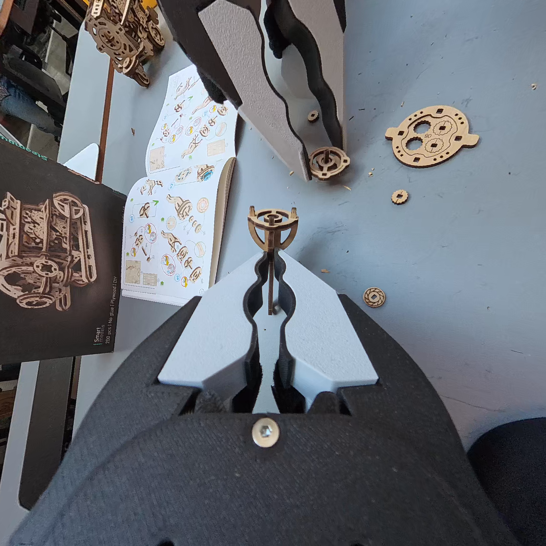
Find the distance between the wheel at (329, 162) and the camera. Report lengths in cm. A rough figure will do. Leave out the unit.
17

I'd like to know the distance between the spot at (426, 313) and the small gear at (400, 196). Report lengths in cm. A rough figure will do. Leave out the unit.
8

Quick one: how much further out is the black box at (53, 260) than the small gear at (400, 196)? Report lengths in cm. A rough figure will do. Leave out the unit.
7

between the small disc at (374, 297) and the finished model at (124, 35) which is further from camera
finished model

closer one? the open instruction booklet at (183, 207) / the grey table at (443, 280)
grey table

